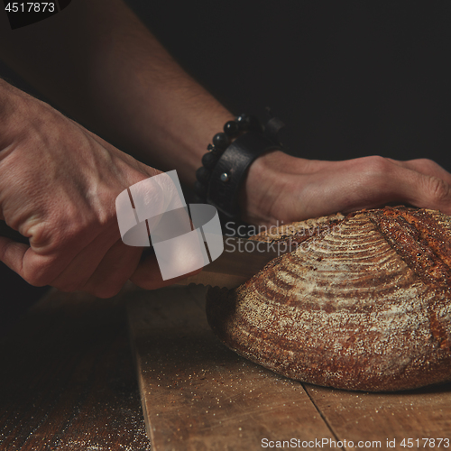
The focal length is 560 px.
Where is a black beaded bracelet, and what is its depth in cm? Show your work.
Position in the image: (234, 161)
Opposite edges: (207, 201), (271, 117)
Size in pixels = √((271 - 207)² + (201 - 117)²) = 106 px
Physical size ≈ 8.3 cm
Depth = focal length × physical size / size in pixels = 560 × 8.3 / 106 = 43.8 cm
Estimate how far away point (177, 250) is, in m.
0.33
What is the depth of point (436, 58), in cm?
58.4
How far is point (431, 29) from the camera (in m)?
0.58
